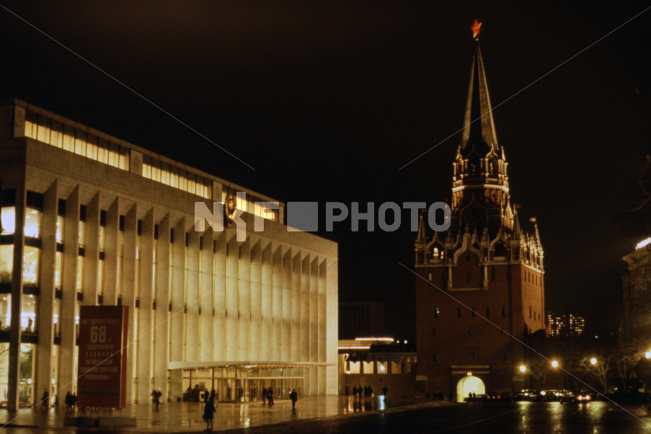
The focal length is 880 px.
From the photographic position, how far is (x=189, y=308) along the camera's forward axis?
6422 centimetres

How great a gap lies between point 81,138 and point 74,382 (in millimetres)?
16405

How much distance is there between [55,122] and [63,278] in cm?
1031

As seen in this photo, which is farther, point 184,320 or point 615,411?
point 184,320

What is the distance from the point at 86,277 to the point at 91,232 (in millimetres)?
2851

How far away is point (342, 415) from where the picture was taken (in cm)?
4293

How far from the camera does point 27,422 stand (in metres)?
34.6

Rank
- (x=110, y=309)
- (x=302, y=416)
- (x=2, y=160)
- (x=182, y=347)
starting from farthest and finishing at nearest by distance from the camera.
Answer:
1. (x=182, y=347)
2. (x=2, y=160)
3. (x=302, y=416)
4. (x=110, y=309)

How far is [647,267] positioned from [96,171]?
34.1m

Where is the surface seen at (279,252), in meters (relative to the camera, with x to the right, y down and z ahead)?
(-4.15, 3.21, 79.23)

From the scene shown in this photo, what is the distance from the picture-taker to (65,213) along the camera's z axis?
5355 cm

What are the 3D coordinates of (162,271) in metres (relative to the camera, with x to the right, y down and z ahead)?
(-11.37, 3.80, 61.55)

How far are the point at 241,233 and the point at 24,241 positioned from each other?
2413cm

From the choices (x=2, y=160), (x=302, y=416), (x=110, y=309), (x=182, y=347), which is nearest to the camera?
(x=110, y=309)

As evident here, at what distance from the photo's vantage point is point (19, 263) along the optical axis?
48504mm

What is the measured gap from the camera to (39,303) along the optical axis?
166ft

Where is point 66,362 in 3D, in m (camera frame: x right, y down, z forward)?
(-15.07, 8.46, 51.30)

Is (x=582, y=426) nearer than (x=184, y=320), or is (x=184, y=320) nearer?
(x=582, y=426)

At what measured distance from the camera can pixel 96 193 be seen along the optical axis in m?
55.6

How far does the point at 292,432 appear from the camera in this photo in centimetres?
3062

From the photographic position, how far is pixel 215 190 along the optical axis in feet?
242

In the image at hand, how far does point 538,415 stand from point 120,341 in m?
21.4
